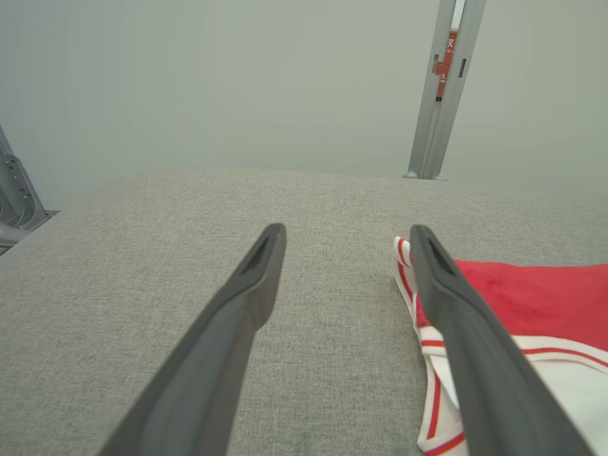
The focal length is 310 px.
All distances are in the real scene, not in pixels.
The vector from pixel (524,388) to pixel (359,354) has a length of 16.1 centimetres.
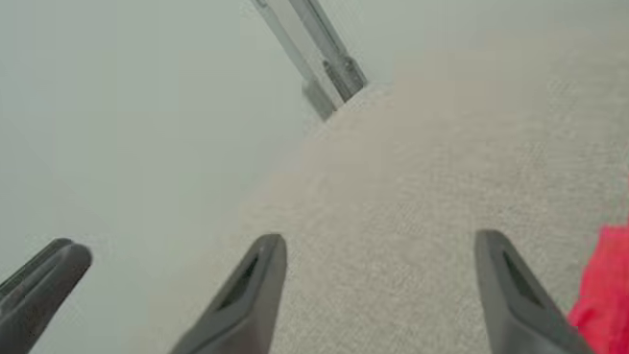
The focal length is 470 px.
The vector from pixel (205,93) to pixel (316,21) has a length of 35.3 centimetres.
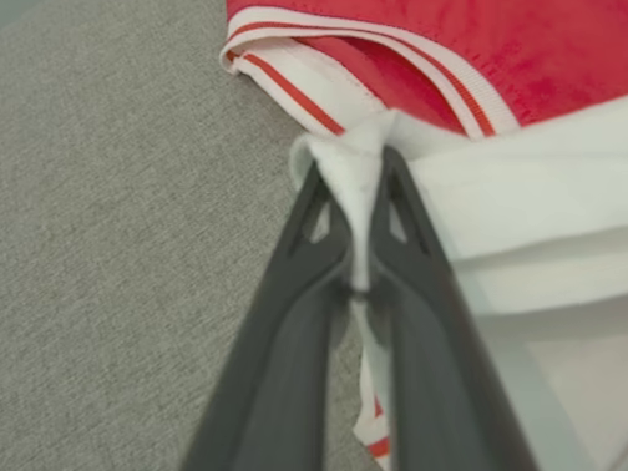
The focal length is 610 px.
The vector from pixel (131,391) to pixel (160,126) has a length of 9.5 centimetres.
